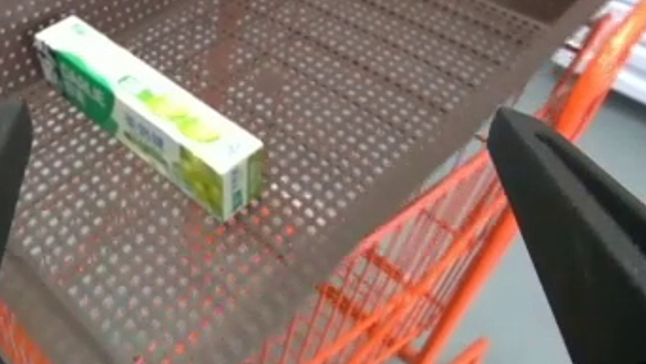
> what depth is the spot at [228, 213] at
0.413 metres.
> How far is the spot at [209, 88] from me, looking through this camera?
0.493 metres.
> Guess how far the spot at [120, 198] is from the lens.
0.417 metres.
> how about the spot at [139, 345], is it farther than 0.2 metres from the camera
Yes.
